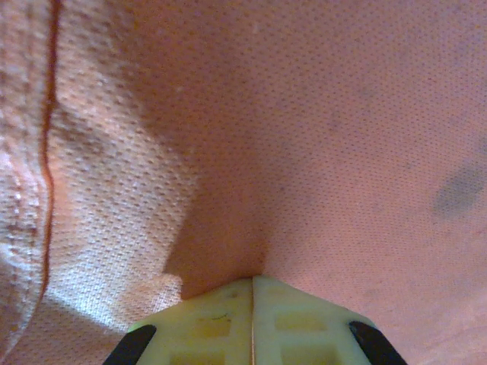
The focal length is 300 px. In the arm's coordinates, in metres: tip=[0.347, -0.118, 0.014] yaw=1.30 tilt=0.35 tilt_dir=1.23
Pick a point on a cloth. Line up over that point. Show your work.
Cloth: at (195, 146)
Spot straight below the gripper: (251, 291)
Offset right in the picture ≈ -0.013 m
Offset up in the picture ≈ 0.050 m
Picture right, in the arm's axes = (cos(yaw), sin(yaw)) = (cos(1.30), sin(1.30)) = (0.267, 0.964)
Picture up, in the arm's axes = (-sin(yaw), cos(yaw)) = (-0.964, 0.267)
Move = offset right * picture right + offset up * picture up = -0.013 * (0.267, 0.964) + 0.050 * (-0.964, 0.267) = (-0.052, 0.001) m
Goal = tip + move = (0.347, -0.118) + (-0.052, 0.001) = (0.295, -0.117) m
Length of the move = sqrt((-0.052)^2 + 0.001^2) = 0.052 m
Already lined up (within 0.02 m)? 0.052 >= 0.02, so no
